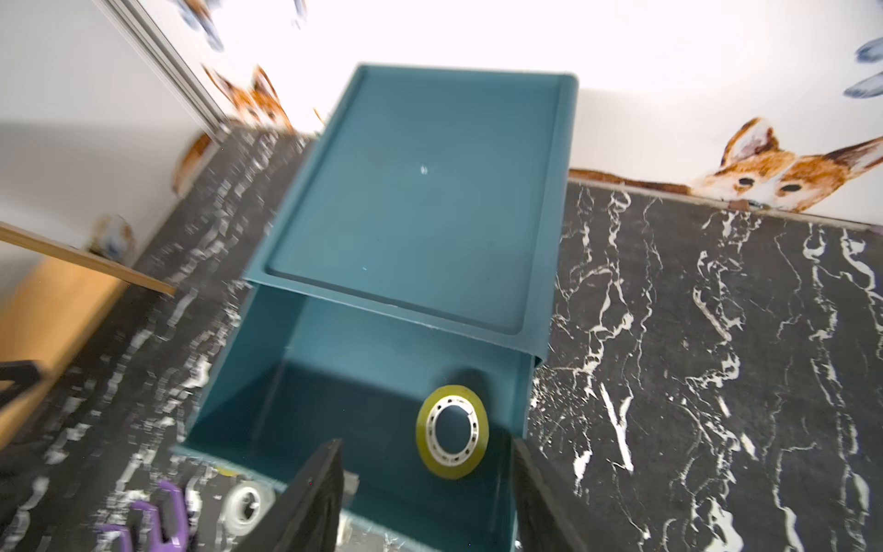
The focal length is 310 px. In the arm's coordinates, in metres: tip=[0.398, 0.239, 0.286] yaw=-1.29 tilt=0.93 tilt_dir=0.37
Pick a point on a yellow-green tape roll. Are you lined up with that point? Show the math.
Yellow-green tape roll: at (446, 464)
Spot straight below the gripper: (451, 450)
Gap right in the picture: about -0.004 m
Gap up in the picture: about -0.007 m
Picture right, in the arm's axes = (cos(yaw), sin(yaw)) = (cos(-1.29), sin(-1.29)) = (0.277, -0.961)
Picture up, in the arm's axes = (-sin(yaw), cos(yaw)) = (0.961, 0.277)
Move = gap right * picture right + gap up * picture up = -0.004 * (0.277, -0.961) + (-0.007) * (0.961, 0.277) = (-0.008, 0.002) m
Goal = tip + move = (0.398, 0.239) + (-0.008, 0.002) = (0.390, 0.241) m
Distance to move = sqrt((-0.008)^2 + 0.002^2) = 0.008 m
Lined up (within 0.02 m)? 0.008 < 0.02, so yes
